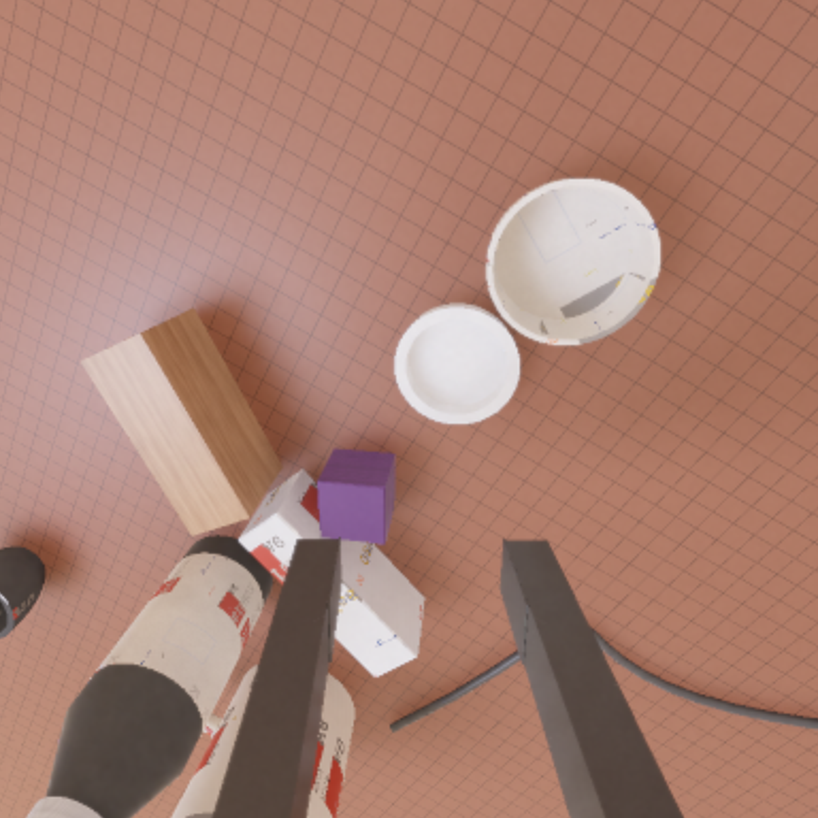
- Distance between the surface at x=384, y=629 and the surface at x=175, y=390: 14 cm
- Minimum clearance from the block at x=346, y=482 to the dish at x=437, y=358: 3 cm
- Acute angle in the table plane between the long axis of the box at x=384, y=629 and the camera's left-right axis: 50°
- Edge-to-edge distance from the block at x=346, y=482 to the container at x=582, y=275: 9 cm
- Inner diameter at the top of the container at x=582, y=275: 5 cm
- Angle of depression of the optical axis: 64°
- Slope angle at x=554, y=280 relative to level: 0°
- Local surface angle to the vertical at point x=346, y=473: 2°
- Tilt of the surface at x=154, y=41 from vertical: 90°
